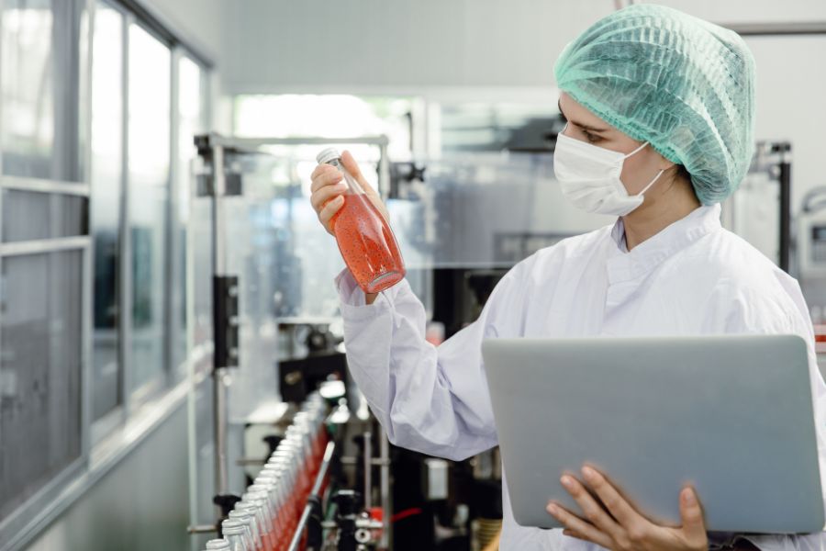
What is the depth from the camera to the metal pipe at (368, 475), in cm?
211.3
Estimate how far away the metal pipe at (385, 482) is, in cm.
219.7
